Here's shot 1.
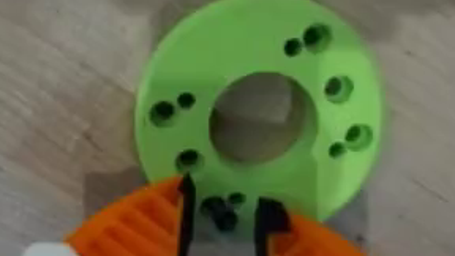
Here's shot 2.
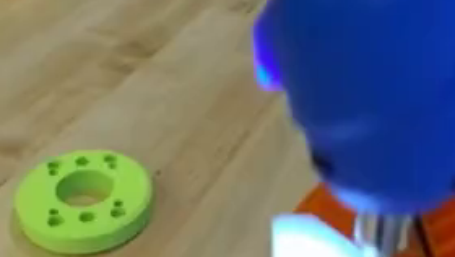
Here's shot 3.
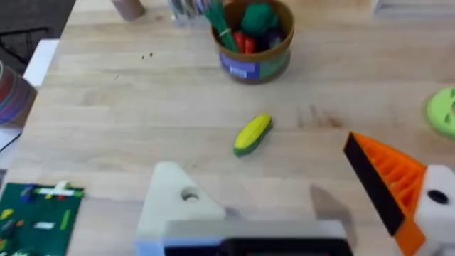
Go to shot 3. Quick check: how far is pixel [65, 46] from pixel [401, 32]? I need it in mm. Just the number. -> 728
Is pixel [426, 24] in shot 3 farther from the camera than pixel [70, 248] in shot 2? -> Yes.
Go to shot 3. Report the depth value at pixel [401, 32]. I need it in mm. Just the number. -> 496
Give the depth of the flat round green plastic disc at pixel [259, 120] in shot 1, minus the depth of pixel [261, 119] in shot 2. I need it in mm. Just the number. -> -297
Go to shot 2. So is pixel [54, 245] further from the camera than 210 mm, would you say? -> Yes.
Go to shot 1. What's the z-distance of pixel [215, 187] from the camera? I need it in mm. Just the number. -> 199
